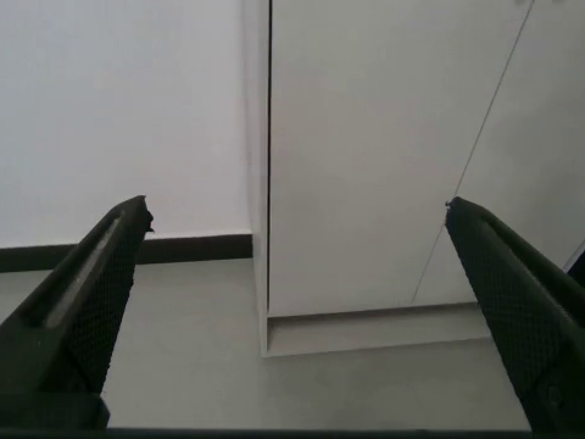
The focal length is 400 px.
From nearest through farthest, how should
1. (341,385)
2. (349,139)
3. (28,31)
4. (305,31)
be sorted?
(305,31) < (349,139) < (28,31) < (341,385)

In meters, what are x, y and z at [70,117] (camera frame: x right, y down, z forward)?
(-0.361, -0.166, 0.618)

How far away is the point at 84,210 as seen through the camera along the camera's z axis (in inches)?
28.65

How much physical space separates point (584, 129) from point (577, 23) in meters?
0.137

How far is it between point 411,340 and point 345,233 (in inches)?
13.96

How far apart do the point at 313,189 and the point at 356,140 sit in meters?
0.074

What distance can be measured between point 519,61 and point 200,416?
651mm

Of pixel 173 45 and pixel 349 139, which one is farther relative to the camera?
pixel 173 45

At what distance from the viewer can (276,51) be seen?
35.3 cm

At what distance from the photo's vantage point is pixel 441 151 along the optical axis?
1.531 ft

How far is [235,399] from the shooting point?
0.655 meters

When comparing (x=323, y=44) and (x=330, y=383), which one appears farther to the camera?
(x=330, y=383)

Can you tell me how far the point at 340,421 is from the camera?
0.630 metres

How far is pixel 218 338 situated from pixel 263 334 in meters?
0.117

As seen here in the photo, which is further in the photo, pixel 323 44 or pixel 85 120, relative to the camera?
pixel 85 120

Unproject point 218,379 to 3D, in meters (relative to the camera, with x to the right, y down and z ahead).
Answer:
(-0.129, 0.278, 0.675)

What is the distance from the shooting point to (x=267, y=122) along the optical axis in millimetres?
400

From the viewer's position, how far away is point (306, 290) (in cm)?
58.8

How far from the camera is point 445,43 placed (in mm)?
383

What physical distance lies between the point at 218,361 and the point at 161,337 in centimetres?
11.9

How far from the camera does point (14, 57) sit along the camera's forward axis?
55.0 centimetres

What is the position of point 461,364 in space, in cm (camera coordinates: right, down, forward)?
(31.1, 26.7, 74.2)

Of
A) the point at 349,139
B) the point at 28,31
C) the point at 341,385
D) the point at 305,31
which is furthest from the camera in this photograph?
the point at 341,385
